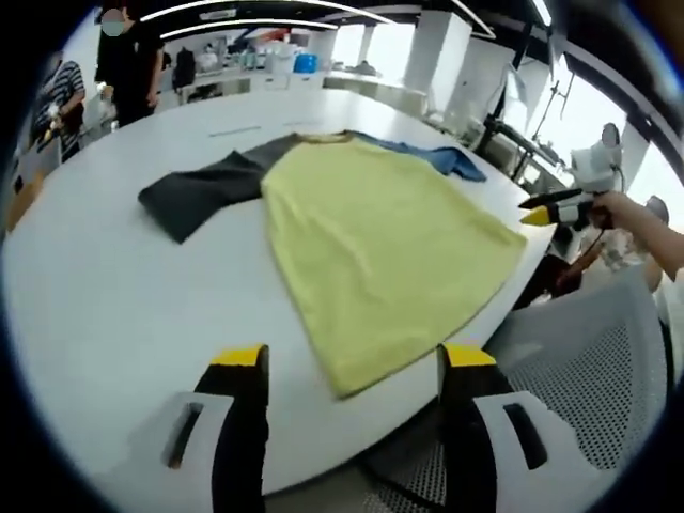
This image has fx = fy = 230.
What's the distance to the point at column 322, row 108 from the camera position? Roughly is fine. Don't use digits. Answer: Sixty-three centimetres
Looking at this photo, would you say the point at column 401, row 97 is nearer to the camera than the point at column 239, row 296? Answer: No
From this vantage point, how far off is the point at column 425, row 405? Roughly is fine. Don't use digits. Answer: Thirteen centimetres
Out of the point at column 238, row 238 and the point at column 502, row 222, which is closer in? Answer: The point at column 238, row 238
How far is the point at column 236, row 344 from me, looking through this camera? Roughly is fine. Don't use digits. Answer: Fourteen centimetres
